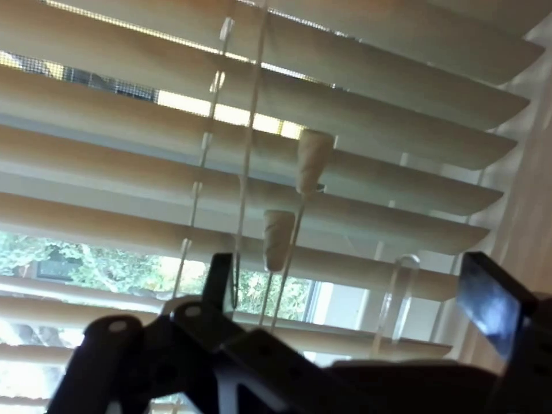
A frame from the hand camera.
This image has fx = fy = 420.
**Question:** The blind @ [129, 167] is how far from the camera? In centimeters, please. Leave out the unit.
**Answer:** 16

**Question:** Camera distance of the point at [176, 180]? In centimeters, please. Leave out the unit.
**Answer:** 16

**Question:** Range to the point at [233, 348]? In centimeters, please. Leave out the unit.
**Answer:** 9

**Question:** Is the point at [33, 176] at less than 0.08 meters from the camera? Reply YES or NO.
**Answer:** NO

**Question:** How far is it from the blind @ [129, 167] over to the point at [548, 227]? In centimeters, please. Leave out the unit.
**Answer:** 18

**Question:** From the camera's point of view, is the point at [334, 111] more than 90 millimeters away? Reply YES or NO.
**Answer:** YES

